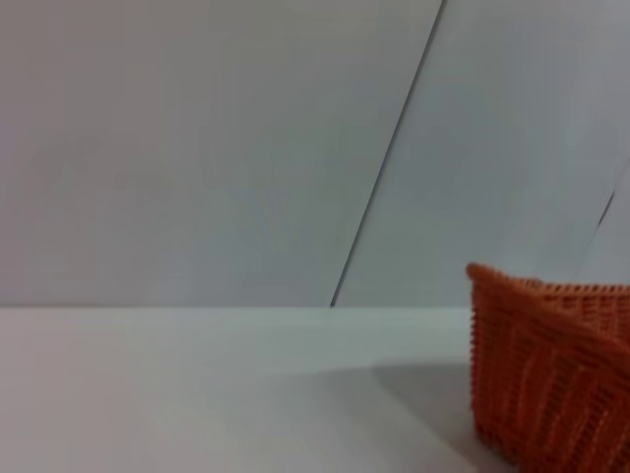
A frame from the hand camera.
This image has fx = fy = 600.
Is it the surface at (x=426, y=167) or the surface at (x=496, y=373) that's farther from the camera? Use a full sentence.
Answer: In terms of distance to the camera, between the surface at (x=426, y=167) and the surface at (x=496, y=373) the larger belongs to the surface at (x=426, y=167).
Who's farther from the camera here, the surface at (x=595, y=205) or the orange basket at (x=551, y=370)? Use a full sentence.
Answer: Between the surface at (x=595, y=205) and the orange basket at (x=551, y=370), the greater distance from the camera belongs to the surface at (x=595, y=205).
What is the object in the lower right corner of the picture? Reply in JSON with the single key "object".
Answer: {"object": "woven basket"}
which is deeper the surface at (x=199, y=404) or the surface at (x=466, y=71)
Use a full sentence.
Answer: Looking at the surface at (x=199, y=404) and the surface at (x=466, y=71), the one further back is the surface at (x=466, y=71).
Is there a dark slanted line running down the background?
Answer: Yes, a dark slanted line runs down the background.
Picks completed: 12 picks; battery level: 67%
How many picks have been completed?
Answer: 12 picks have been completed.
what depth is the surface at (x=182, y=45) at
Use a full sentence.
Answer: The distance from the camera to the surface at (x=182, y=45) is 34.7 cm.
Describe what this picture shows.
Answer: An orange-red woven basket, partly cut off by the right edge, sits on a white surface in front of a pale grey panelled background.
